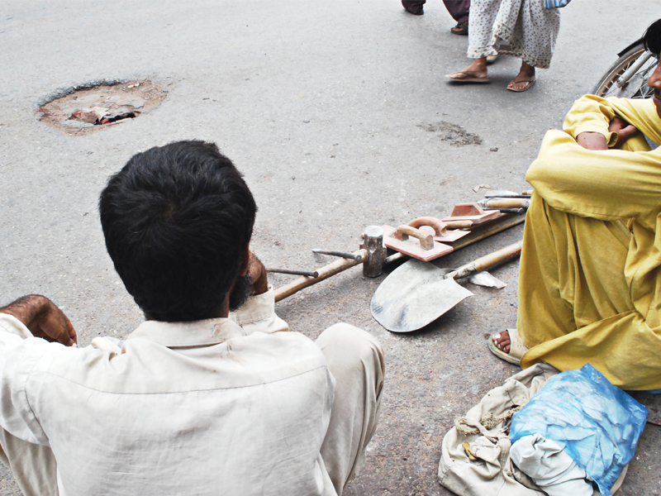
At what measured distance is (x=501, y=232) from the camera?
3.00m

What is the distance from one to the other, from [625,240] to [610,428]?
61cm

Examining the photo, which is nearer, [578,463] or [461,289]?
[578,463]

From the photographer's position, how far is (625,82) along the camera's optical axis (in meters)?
3.81

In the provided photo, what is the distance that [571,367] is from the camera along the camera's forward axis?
201 centimetres

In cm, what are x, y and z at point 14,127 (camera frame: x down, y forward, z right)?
(-90, 412, -237)

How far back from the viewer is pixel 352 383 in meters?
1.31

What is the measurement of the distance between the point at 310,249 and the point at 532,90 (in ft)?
9.48

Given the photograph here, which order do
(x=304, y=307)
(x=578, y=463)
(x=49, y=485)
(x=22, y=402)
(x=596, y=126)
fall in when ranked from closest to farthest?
(x=22, y=402), (x=49, y=485), (x=578, y=463), (x=596, y=126), (x=304, y=307)

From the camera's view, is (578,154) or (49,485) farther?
(578,154)

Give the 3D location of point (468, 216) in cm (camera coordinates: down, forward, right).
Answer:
(-16, 283, 71)

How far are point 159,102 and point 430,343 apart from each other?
3.28m

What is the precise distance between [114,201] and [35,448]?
587 millimetres

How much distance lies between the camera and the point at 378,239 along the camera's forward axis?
99.6 inches

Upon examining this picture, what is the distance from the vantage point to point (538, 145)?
3863 millimetres

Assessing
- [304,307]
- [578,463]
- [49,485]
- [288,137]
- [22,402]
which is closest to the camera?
[22,402]

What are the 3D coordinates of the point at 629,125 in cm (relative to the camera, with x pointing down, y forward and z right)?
(-48, 217, 118)

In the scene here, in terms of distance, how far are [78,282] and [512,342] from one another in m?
2.02

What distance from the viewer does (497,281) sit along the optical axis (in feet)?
8.61

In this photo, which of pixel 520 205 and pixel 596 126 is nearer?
pixel 596 126

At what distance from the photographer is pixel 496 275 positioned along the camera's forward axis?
2.69 m

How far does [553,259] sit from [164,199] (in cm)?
151

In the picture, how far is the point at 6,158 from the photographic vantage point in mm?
3719
